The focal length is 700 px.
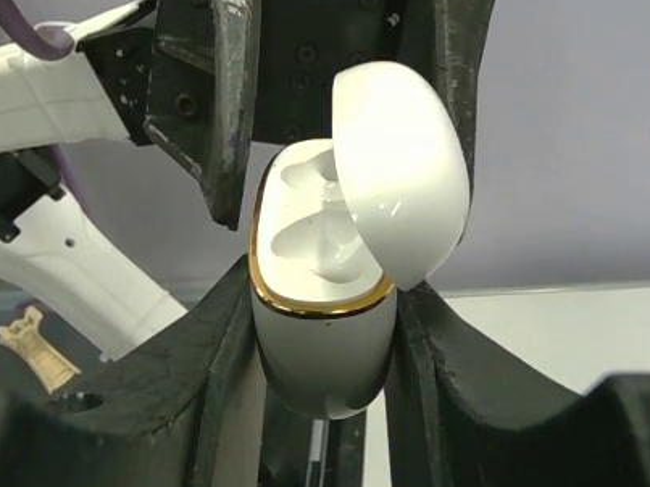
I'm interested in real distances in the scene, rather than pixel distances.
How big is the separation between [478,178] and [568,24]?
0.18m

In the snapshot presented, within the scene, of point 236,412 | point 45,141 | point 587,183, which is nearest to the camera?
point 236,412

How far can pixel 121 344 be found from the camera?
51.4cm

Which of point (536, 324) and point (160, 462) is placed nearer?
point (160, 462)

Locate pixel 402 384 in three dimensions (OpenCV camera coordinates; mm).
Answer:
(11, 20, 100)

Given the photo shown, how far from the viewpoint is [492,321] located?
29.11 inches

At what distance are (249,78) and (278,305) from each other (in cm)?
5.5

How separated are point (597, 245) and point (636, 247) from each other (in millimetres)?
42

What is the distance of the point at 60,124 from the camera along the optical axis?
376mm

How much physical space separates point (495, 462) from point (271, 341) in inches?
2.42

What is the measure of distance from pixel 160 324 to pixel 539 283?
476 mm

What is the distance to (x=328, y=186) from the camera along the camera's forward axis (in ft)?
0.35

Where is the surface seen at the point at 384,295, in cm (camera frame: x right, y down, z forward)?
(0.9, 0.7, 10.1)

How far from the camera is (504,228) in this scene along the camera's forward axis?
2.528ft

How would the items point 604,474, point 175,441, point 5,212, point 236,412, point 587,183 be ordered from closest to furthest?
point 604,474, point 175,441, point 236,412, point 5,212, point 587,183

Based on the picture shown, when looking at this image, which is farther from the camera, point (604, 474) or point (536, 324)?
point (536, 324)

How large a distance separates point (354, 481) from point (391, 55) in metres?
0.50

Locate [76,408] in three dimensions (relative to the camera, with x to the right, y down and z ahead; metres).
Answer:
(-0.025, 0.017, 0.073)

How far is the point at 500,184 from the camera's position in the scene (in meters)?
0.74

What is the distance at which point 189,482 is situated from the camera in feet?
0.22

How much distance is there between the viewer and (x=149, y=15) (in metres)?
0.32

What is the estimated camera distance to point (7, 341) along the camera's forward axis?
787mm

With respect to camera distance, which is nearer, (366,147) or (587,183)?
(366,147)
